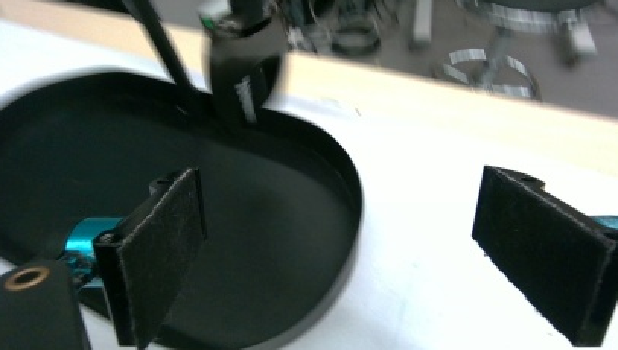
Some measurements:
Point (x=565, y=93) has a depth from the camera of 127.1 cm.
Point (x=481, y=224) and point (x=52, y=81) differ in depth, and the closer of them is point (x=481, y=224).
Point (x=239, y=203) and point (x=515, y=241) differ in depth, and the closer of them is point (x=515, y=241).
